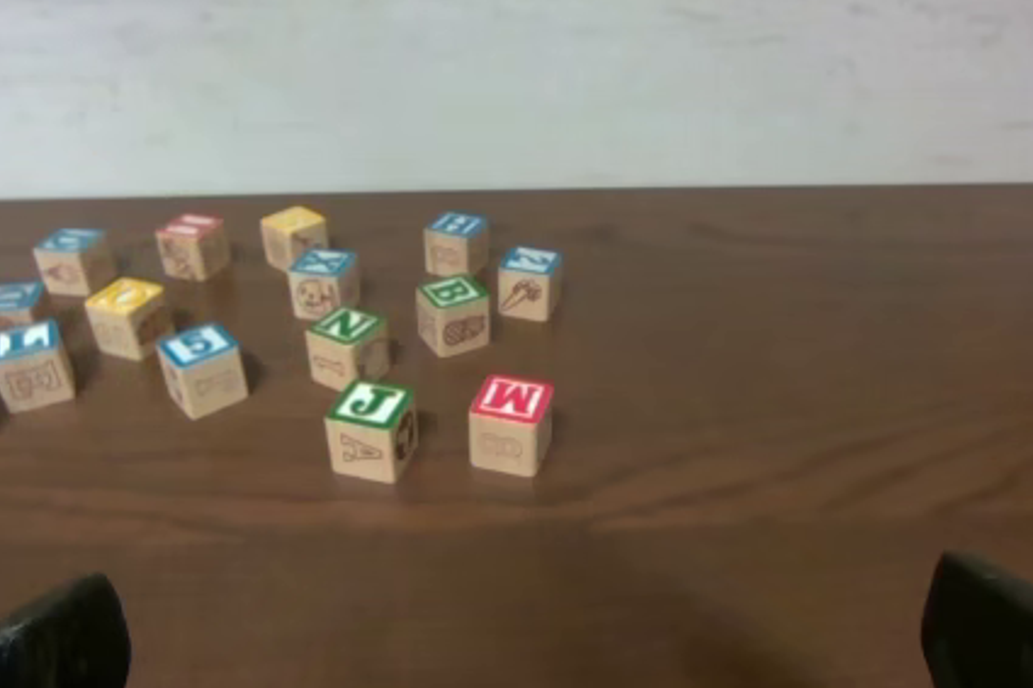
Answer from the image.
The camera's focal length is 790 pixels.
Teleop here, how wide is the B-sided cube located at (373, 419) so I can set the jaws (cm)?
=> Something like 3.7 centimetres.
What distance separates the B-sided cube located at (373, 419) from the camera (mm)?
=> 327 millimetres, roughly.
